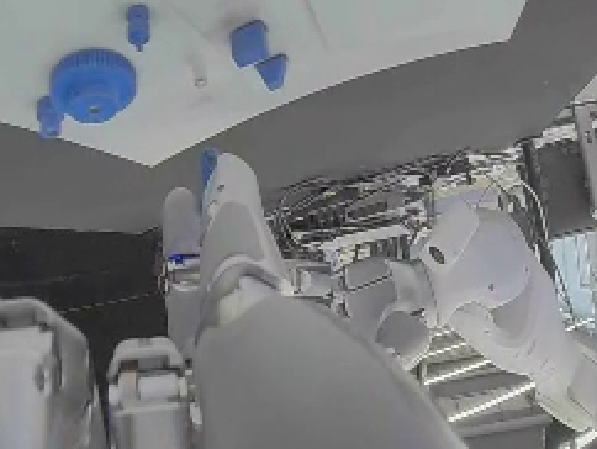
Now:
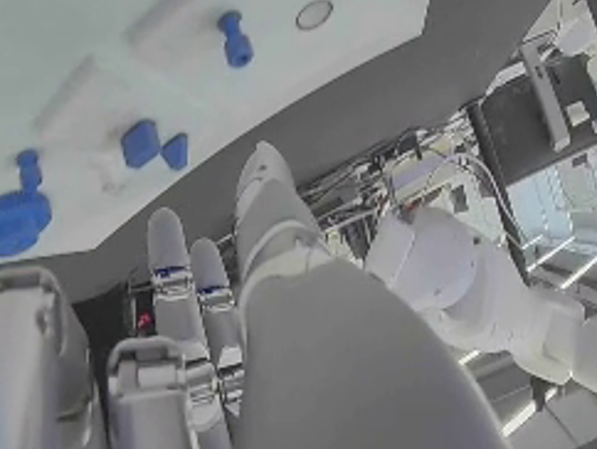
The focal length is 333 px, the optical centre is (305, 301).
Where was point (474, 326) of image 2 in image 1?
[515, 339]
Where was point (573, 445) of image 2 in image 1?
out of view
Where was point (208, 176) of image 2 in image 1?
[289, 120]
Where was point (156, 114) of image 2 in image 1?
[271, 20]
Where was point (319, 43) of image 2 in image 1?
[429, 8]
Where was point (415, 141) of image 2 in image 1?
[467, 166]
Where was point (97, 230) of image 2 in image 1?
[162, 144]
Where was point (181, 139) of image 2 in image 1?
[281, 60]
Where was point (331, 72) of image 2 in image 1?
[425, 50]
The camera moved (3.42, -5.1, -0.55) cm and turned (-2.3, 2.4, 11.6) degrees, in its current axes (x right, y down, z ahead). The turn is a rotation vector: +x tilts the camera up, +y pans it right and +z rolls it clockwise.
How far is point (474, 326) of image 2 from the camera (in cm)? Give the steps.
Match in image 1: (515, 339)
Lens distortion: too large to triangulate
Estimated depth ≈ 33.0 cm
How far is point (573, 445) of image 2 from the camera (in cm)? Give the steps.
Match in image 1: out of view, so can't triangulate
Estimated depth ≈ 281.0 cm
